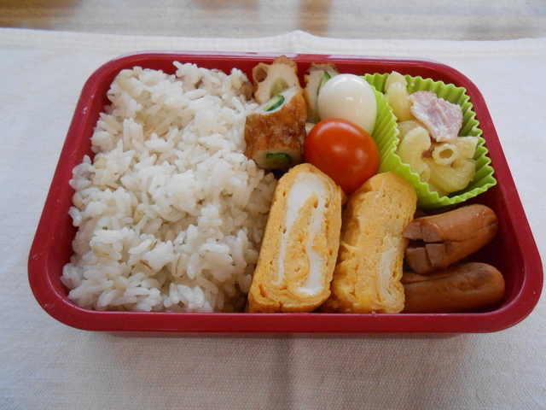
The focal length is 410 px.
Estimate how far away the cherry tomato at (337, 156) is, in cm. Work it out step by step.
Edge pixels: (313, 127), (374, 175)
Physical size ≈ 3.3 cm
Size in the image = √((374 − 313)² + (175 − 127)²) = 78 px
Distance from the camera = focal length × physical size / size in the image = 410 × 3.3 / 78 = 17.3 cm
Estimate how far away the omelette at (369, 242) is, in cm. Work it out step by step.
Edge pixels: (380, 173), (363, 313)
Physical size ≈ 5.8 cm
Size in the image = √((380 − 363)² + (313 − 173)²) = 141 px
Distance from the camera = focal length × physical size / size in the image = 410 × 5.8 / 141 = 16.9 cm
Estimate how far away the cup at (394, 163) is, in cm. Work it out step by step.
Edge pixels: (429, 78), (429, 209)
Physical size ≈ 6.0 cm
Size in the image = 209 − 78 = 131 px
Distance from the camera = focal length × physical size / size in the image = 410 × 6.0 / 131 = 18.8 cm
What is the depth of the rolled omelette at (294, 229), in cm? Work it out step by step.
Edge pixels: (315, 167), (278, 312)
Physical size ≈ 6.1 cm
Size in the image = √((315 − 278)² + (312 − 167)²) = 150 px
Distance from the camera = focal length × physical size / size in the image = 410 × 6.1 / 150 = 16.7 cm
